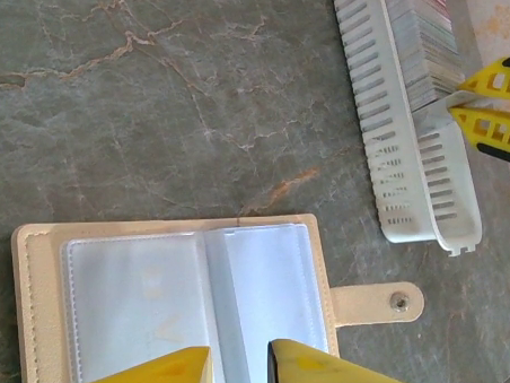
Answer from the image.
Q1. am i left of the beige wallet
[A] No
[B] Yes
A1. B

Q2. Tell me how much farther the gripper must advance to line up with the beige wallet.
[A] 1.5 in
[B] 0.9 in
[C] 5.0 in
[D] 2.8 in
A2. C

